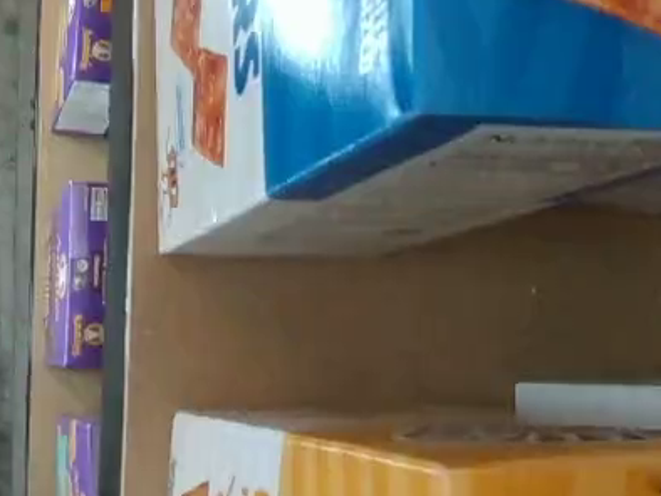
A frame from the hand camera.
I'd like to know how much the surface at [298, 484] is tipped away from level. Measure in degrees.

~90°

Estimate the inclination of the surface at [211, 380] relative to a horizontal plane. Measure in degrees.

~0°

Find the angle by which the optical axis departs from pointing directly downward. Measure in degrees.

~19°

